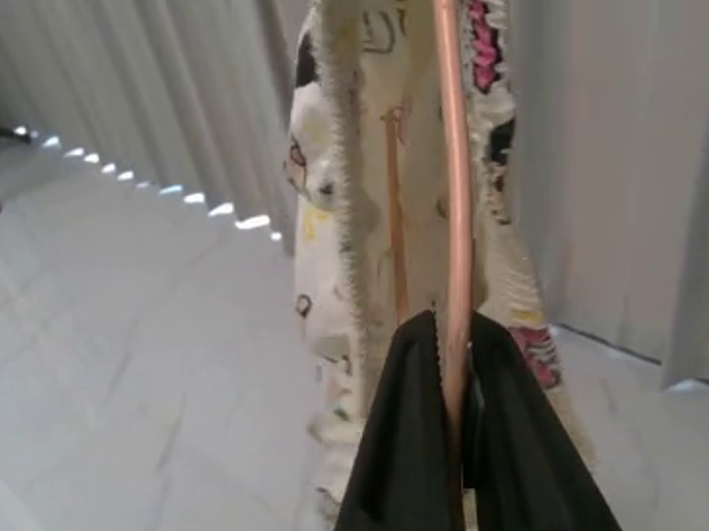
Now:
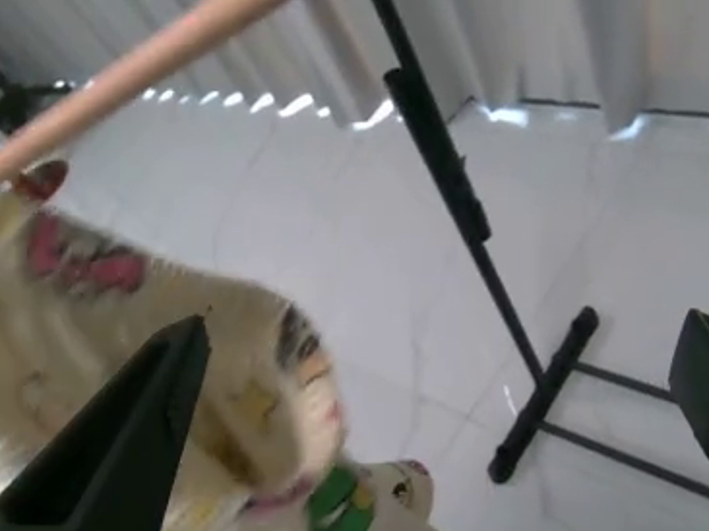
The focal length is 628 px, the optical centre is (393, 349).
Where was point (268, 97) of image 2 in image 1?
[228, 207]
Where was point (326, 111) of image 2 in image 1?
[278, 235]
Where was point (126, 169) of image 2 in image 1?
[63, 230]
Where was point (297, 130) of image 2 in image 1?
[246, 244]
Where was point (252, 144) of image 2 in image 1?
[198, 246]
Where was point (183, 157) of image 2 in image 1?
[124, 237]
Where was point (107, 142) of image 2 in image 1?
[51, 199]
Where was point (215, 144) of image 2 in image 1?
[161, 235]
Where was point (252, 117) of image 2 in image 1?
[208, 220]
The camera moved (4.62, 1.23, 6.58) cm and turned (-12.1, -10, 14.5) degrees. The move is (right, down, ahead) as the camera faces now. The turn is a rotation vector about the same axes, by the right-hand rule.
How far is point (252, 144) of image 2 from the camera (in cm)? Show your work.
Match in image 1: (198, 246)
Lens distortion: small
With the camera's turn undone = (198, 246) rotated by (12.1, 10, -14.5) degrees = (269, 152)
Parallax in x = 269 - 252 = 17 px
Pixels from centre = 269 - 393 = -124 px
Depth = (focal length · move right - pixels from centre · move ahead) / parallax = (628 · 4.62 - (-124) · 6.58) / 17 = (2901.36 - (-815.92)) / 17 = 3717.28 / 17 = 218.7 cm
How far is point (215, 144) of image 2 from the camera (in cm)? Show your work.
Match in image 1: (161, 235)
Lens distortion: small
With the camera's turn undone = (161, 235) rotated by (12.1, 10, -14.5) degrees = (232, 151)
Parallax in x = 232 - 215 = 17 px
Pixels from centre = 232 - 393 = -161 px
Depth = (focal length · move right - pixels from centre · move ahead) / parallax = (628 · 4.62 - (-161) · 6.58) / 17 = (2901.36 - (-1059.38)) / 17 = 3960.74 / 17 = 233.0 cm
